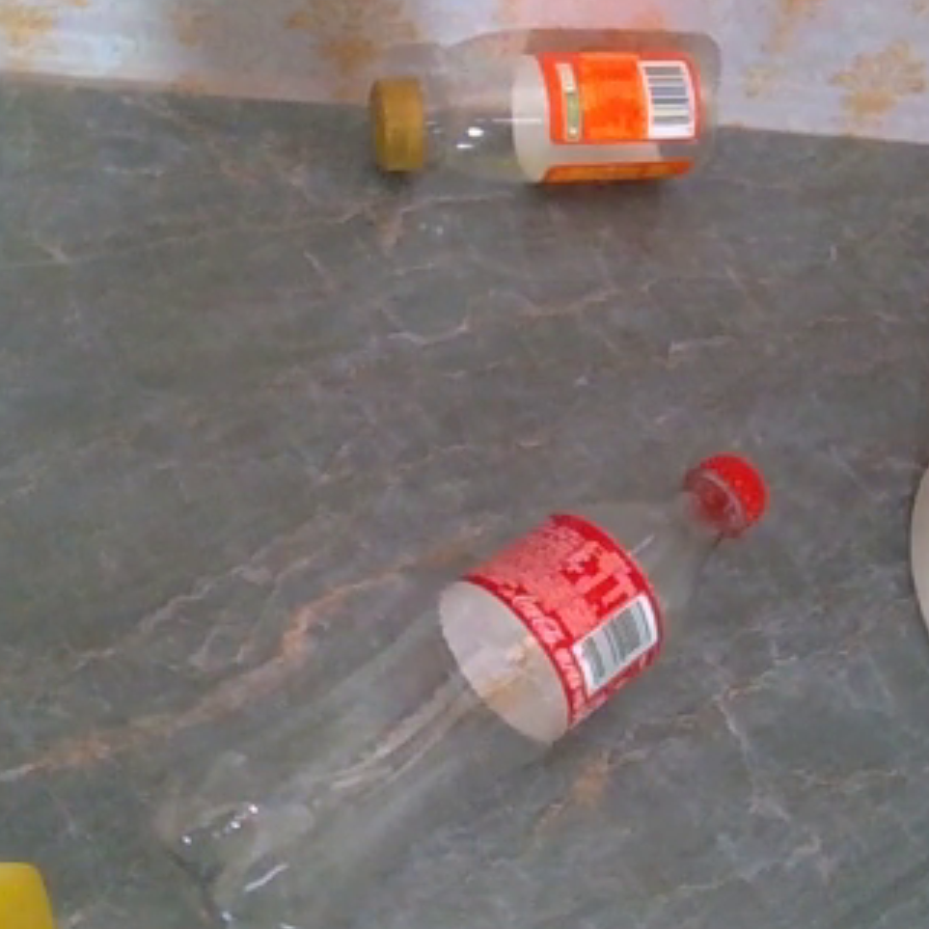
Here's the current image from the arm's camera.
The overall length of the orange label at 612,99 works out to 71 mm.
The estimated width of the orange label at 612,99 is 42 mm.
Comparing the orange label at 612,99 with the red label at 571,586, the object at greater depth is the orange label.
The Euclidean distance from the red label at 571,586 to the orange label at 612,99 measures 258 mm.
